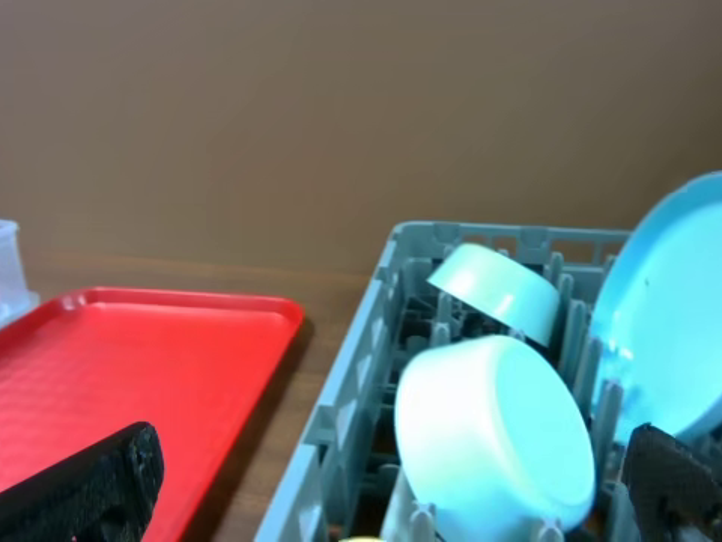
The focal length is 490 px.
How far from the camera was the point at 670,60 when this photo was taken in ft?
1.58

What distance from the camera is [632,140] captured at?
1.698ft

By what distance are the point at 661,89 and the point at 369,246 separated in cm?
37.5

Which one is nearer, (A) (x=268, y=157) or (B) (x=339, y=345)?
(B) (x=339, y=345)

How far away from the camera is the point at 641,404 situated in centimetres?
31.8

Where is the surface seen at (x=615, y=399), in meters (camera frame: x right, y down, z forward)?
(0.150, 0.076, 0.277)

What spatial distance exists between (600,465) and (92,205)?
0.71m

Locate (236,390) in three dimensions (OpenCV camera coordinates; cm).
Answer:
(-10.6, 10.3, 42.8)

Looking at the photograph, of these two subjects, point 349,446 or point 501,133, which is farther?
point 501,133

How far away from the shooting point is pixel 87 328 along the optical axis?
53.6 centimetres

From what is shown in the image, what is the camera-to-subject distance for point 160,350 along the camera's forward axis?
49.2 centimetres

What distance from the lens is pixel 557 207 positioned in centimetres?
56.4

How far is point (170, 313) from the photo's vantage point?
22.11 inches

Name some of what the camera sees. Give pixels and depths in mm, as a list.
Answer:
- red tray (98, 377): 456 mm

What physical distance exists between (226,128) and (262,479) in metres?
0.44

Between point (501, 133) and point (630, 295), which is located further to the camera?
point (501, 133)

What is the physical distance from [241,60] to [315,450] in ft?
1.64

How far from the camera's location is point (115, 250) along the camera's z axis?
2.414 ft
